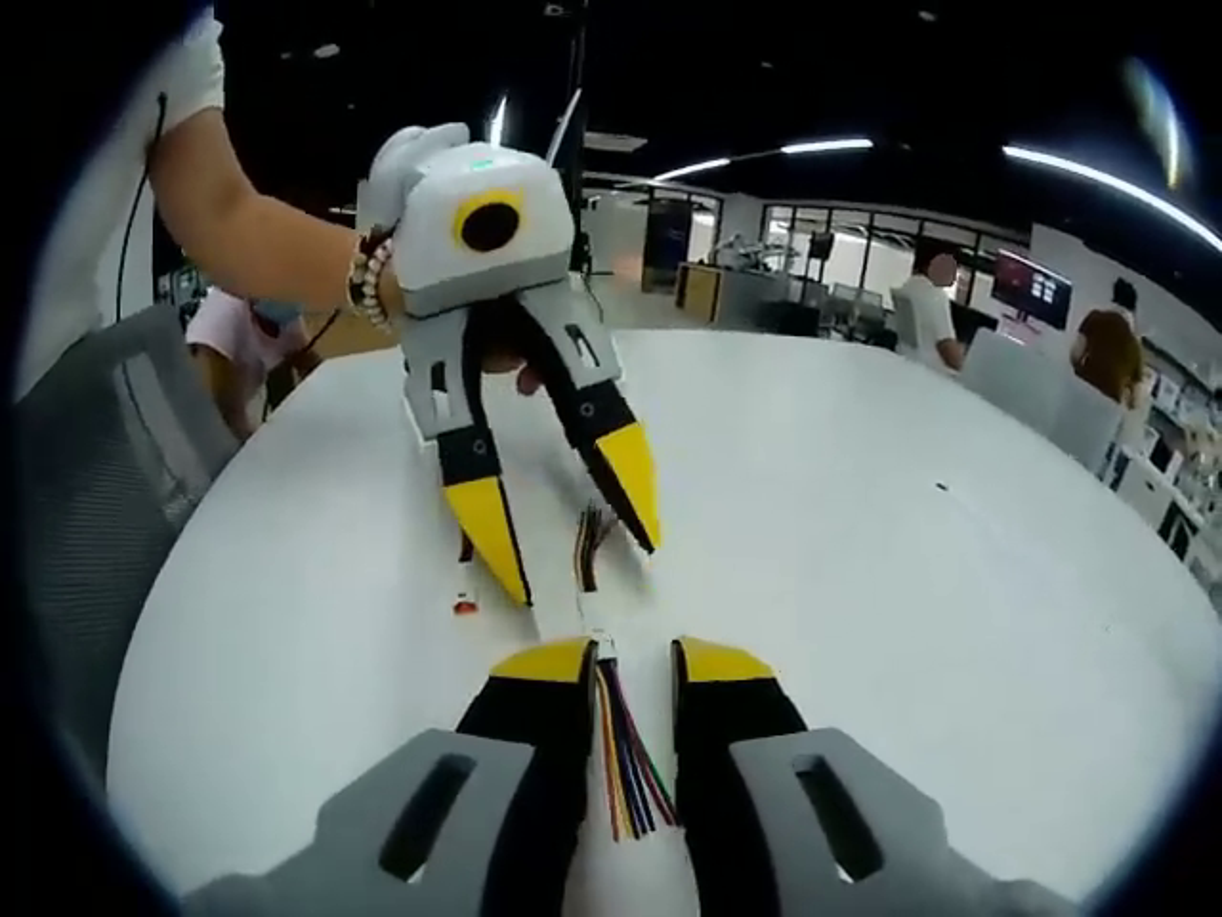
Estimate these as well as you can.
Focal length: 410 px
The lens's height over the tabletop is 13.6 cm.
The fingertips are 2.4 cm off the tabletop.
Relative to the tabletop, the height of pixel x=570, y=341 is 9.5 cm.
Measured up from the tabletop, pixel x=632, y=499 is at 4.6 cm.
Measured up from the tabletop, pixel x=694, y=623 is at 0.0 cm.
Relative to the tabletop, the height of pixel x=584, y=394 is 7.7 cm.
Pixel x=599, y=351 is 9.1 cm above the tabletop.
